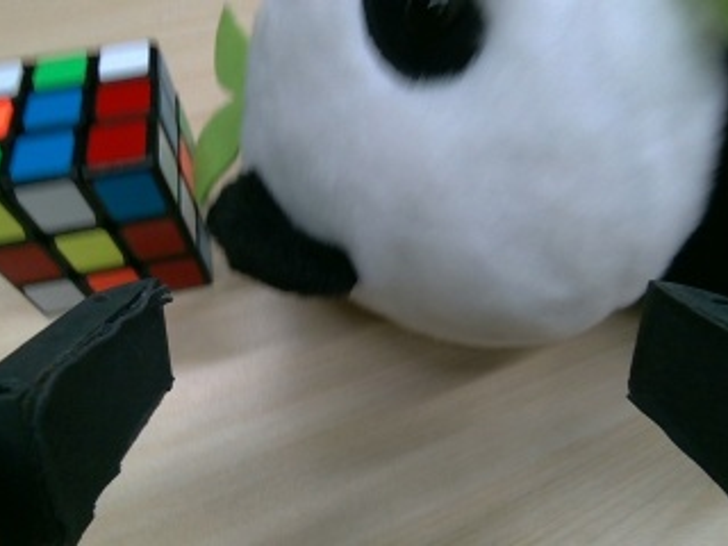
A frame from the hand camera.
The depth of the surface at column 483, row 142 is 8.7 centimetres.
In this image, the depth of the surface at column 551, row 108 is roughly 8.3 centimetres.
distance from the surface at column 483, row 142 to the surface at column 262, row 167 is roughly 5.3 centimetres
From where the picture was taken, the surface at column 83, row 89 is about 13.6 centimetres away.
